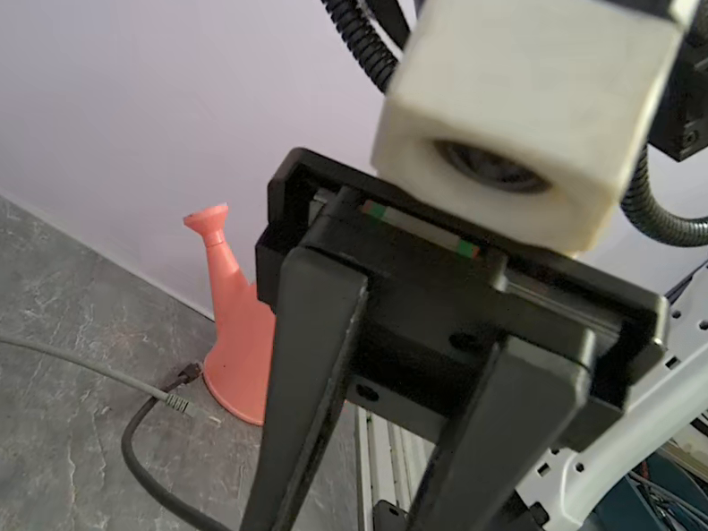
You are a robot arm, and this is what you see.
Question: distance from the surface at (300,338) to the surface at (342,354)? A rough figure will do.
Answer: 1 centimeter

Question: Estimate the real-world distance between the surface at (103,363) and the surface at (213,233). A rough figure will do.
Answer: 14 centimeters

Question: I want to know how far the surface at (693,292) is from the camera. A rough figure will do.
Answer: 42 centimeters

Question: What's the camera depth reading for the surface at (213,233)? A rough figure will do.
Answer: 54 centimeters

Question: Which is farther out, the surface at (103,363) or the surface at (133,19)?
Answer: the surface at (133,19)

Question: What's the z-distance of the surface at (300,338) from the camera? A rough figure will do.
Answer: 14 centimeters

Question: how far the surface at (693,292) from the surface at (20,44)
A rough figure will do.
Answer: 64 centimeters

